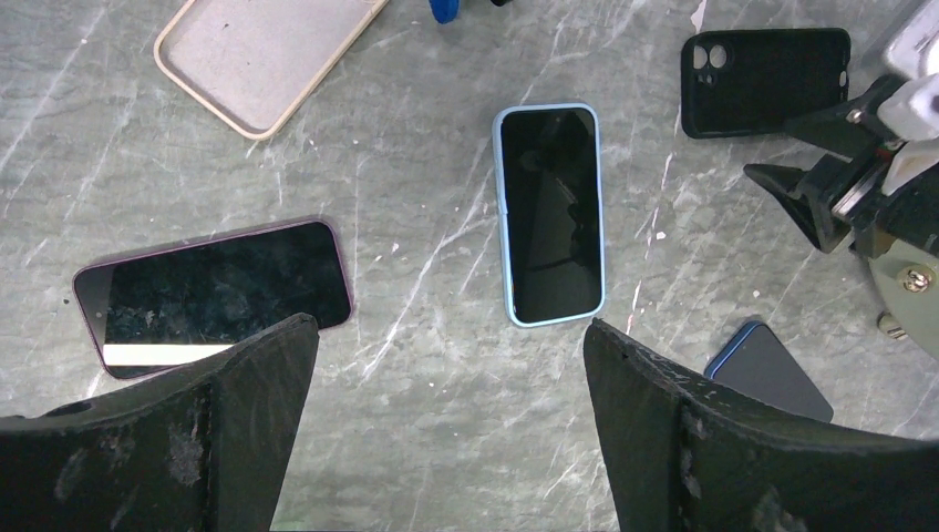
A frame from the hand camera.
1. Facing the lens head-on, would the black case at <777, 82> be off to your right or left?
Left.
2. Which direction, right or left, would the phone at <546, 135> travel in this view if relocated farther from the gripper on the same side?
Right.
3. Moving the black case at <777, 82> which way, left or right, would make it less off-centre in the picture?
Left.
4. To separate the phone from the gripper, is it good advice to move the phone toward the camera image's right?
Yes.
